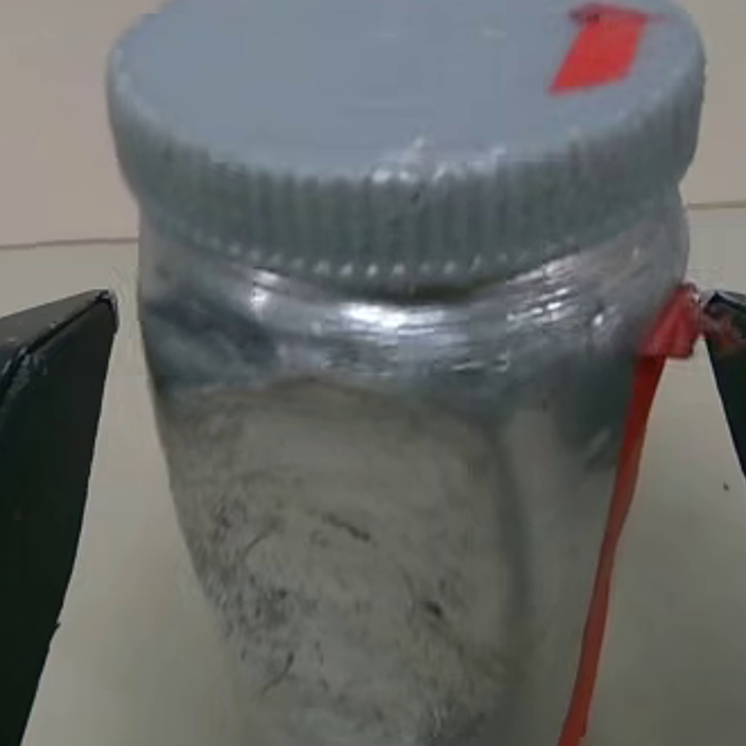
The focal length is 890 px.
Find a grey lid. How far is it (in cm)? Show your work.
Location: (333, 118)
Endpoints: (111, 118), (697, 118)
Size in pixels = 697 − 111 = 586 px
Actual size ≈ 4.5 cm
Depth = focal length × actual size / size in pixels = 890 × 4.5 / 586 = 6.8 cm
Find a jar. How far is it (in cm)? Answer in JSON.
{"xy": [412, 245], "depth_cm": 6.2}
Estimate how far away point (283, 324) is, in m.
0.067
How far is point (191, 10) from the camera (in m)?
0.082
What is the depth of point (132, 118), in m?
0.069
